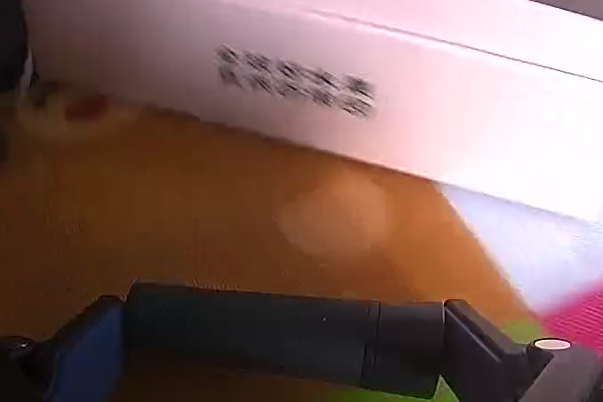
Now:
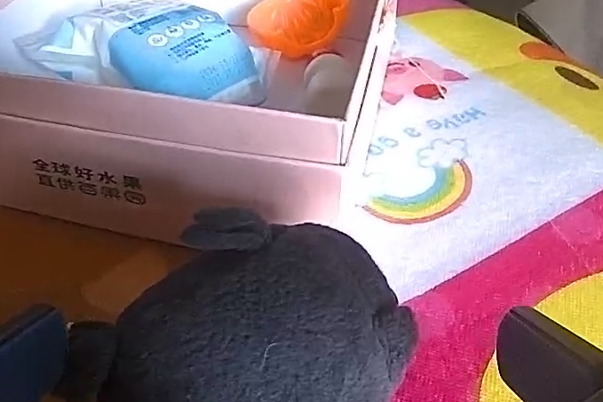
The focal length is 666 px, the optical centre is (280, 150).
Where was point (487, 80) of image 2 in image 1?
out of view
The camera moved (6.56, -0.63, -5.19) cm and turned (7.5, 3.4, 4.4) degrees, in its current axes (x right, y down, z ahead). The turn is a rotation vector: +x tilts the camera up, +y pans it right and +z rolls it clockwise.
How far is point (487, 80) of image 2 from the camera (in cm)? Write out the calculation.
Same point in image 1: out of view, so can't triangulate
Depth by eye ≈ 36.0 cm
